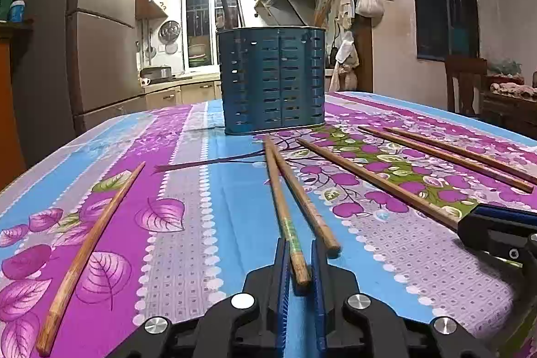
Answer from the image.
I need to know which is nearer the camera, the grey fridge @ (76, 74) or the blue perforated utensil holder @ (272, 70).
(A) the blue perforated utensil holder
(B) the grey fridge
A
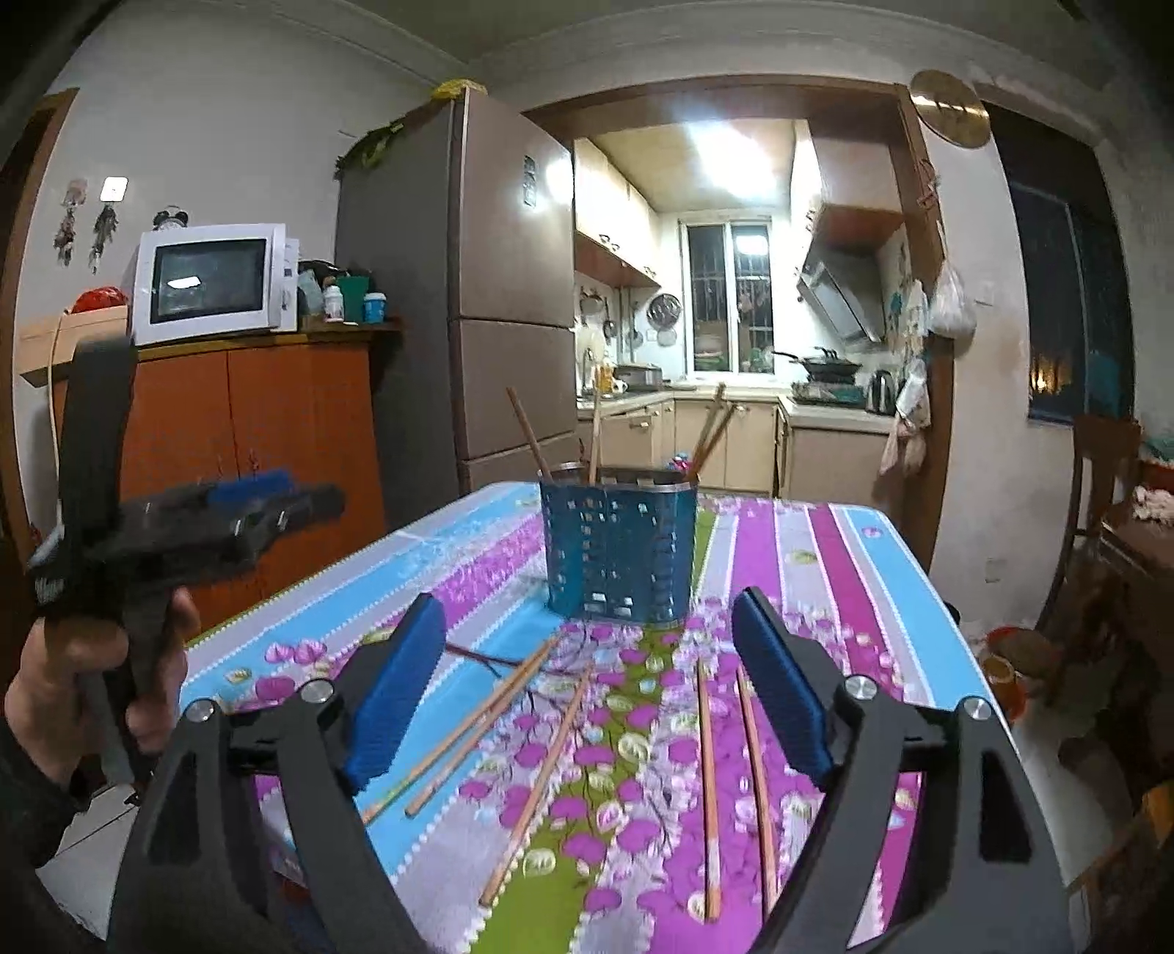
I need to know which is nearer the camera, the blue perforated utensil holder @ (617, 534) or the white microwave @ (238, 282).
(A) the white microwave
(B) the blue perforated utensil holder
B
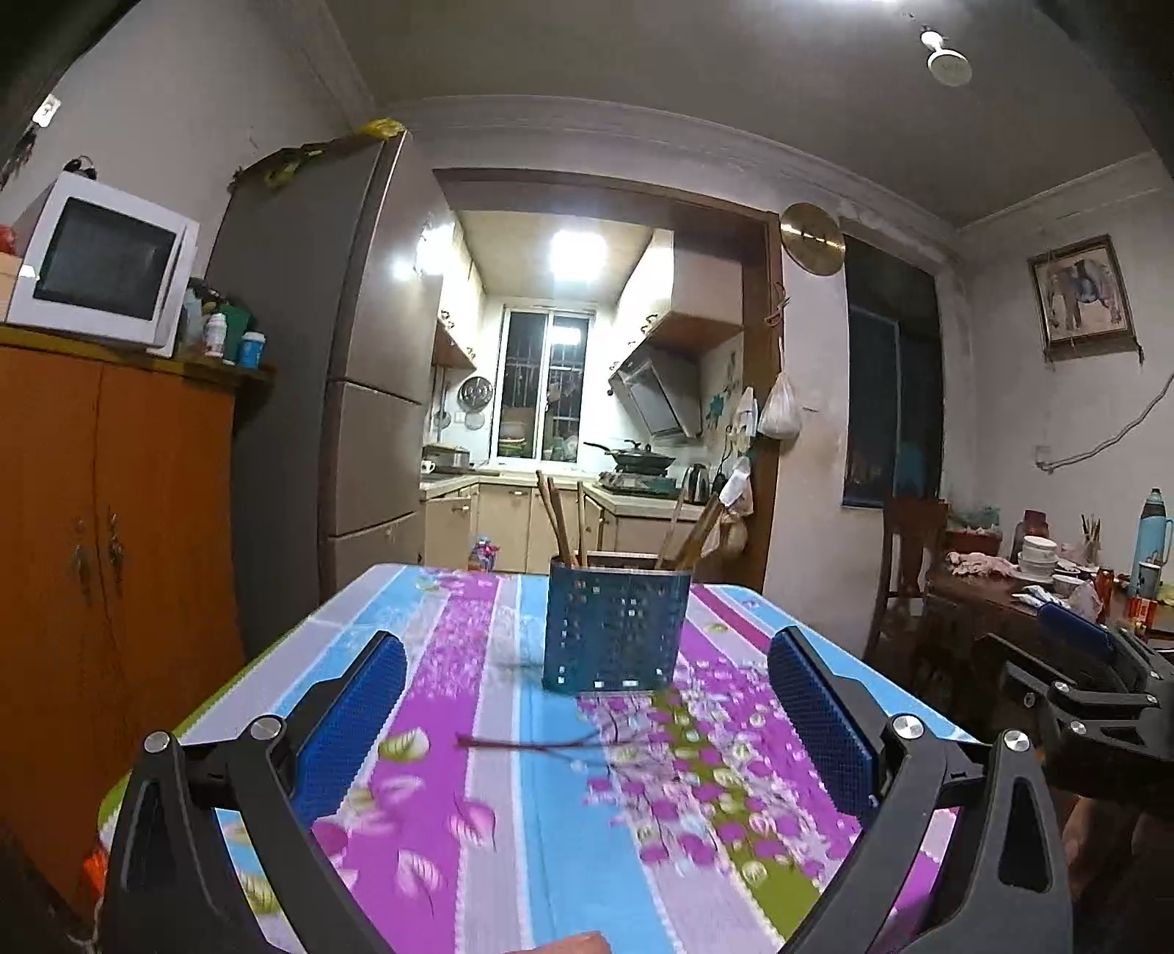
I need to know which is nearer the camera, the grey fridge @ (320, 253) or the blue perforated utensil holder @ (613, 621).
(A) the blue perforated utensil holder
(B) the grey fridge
A
